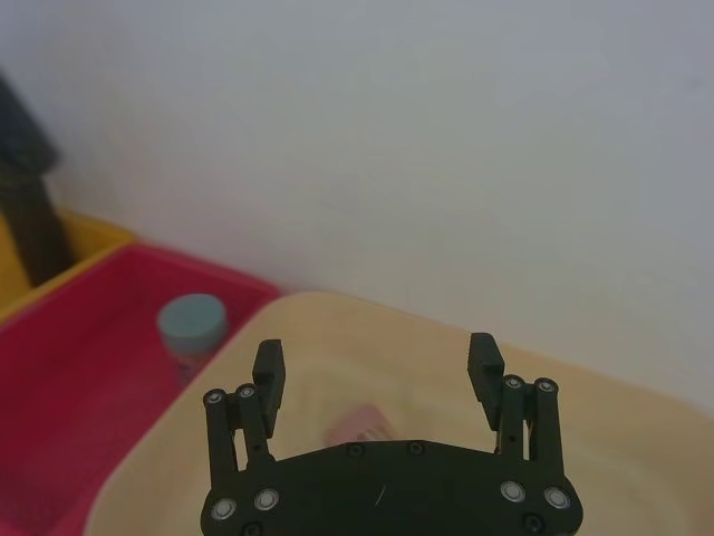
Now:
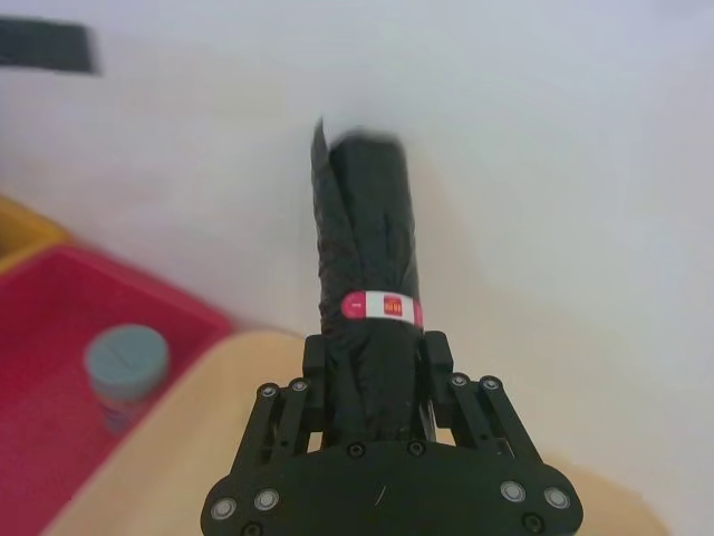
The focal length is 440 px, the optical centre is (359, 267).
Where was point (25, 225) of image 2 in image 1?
[100, 233]
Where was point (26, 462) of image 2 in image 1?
[120, 421]
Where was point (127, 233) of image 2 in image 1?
[183, 226]
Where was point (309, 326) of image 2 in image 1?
[348, 282]
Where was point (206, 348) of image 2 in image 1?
[259, 309]
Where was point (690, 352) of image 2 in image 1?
[703, 230]
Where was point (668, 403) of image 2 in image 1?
[697, 291]
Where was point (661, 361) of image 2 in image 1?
[678, 246]
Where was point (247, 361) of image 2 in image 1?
[296, 320]
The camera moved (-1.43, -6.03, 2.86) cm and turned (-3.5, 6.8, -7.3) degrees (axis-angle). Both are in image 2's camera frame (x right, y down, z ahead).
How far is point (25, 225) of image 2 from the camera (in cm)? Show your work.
Same point in image 1: (100, 233)
Lens distortion: small
With the camera's turn undone = (100, 233) rotated by (3.5, -6.8, 7.3) degrees = (30, 163)
Shift in y = 163 − 225 = -62 px
Pixels from centre = 163 − 267 = -104 px
Depth = (focal length × move down − pixels from centre × move ahead) / shift = (440 × (-6.03) − (-104) × 2.86) / (-62) = (-2653.2 − (-297.44)) / (-62) = -2355.76 / (-62) = 38.0 cm
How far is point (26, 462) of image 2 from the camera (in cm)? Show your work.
Same point in image 1: (120, 421)
Lens distortion: small
With the camera's turn undone = (120, 421) rotated by (3.5, -6.8, 7.3) degrees = (35, 366)
Shift in y = 366 − 462 = -96 px
Pixels from centre = 366 − 267 = 99 px
Depth = (focal length × move down − pixels from centre × move ahead) / shift = (440 × (-6.03) − 99 × 2.86) / (-96) = (-2653.2 − 283.14) / (-96) = -2936.34 / (-96) = 30.6 cm
